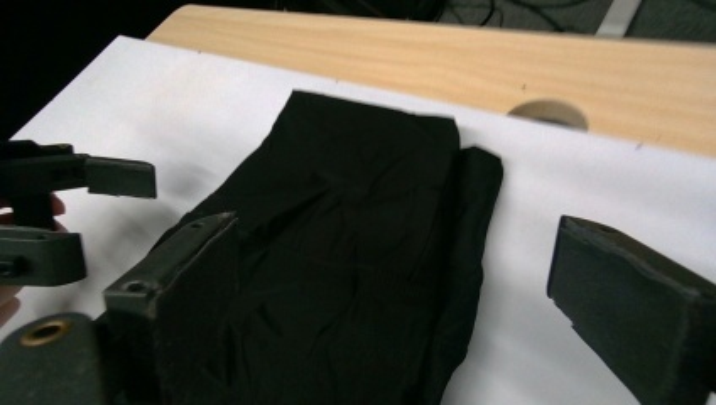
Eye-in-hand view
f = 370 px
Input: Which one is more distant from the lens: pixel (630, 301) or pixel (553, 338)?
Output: Pixel (553, 338) is farther.
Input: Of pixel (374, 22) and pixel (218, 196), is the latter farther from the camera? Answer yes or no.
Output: no
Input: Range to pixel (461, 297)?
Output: 0.157 meters, roughly.
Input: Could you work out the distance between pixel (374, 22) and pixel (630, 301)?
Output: It's about 0.342 meters.
